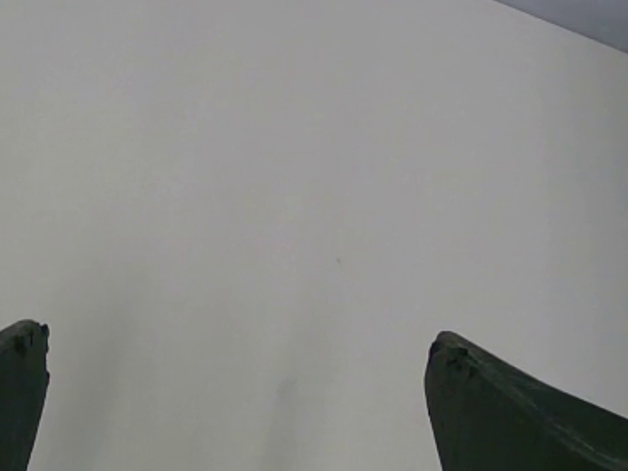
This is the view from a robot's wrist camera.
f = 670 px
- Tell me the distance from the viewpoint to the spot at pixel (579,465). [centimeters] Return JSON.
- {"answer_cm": 8.1}
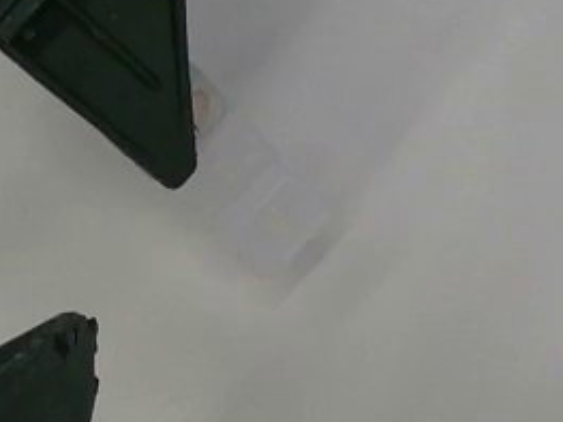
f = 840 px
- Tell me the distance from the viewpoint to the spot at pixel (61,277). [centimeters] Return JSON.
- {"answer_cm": 37.6}
